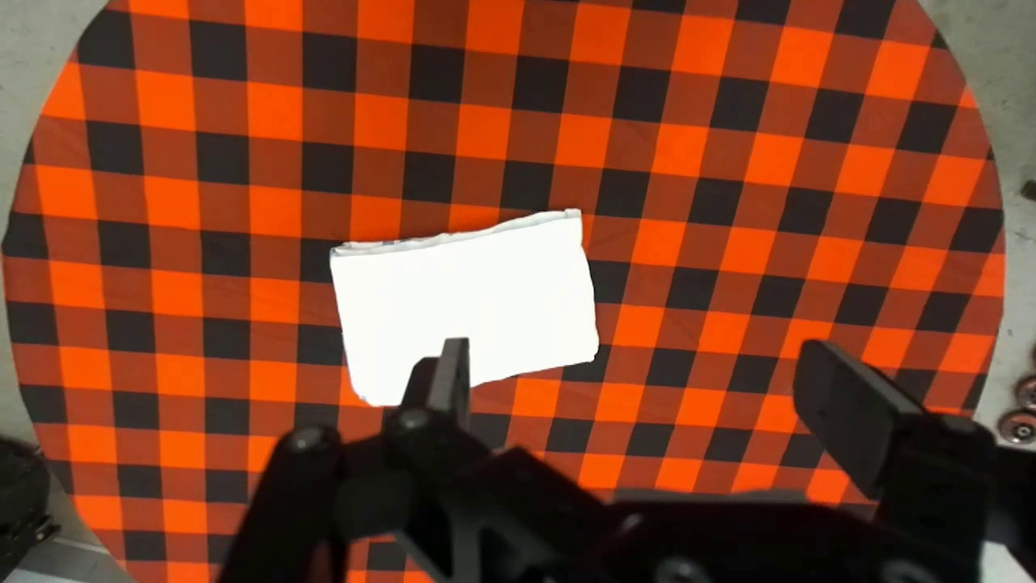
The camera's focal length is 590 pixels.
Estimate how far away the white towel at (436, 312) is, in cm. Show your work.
Actual span ≈ 22.4 cm
Edges: (342, 328), (592, 288)
Span in the image = √((592 - 342)² + (328 - 288)²) = 253 px
Distance from the camera = focal length × actual span / span in the image = 590 × 22.4 / 253 = 52.2 cm
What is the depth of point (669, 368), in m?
0.56
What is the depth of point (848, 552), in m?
0.09
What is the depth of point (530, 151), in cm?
48.6
